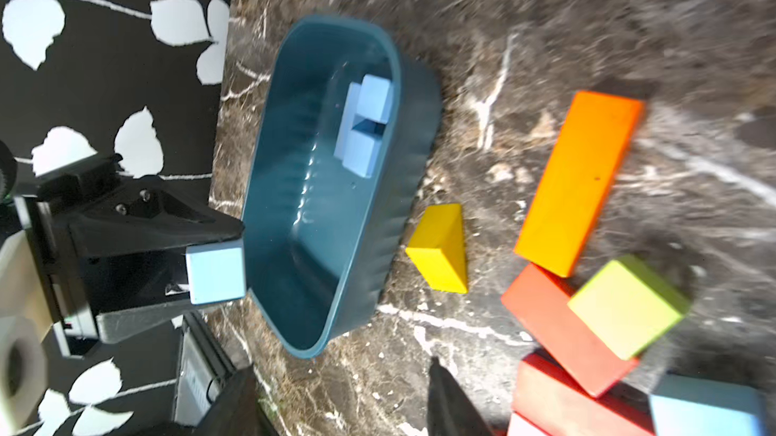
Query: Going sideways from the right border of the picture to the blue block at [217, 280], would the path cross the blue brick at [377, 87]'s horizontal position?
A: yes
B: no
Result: A
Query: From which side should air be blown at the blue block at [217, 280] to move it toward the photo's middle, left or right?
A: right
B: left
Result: B
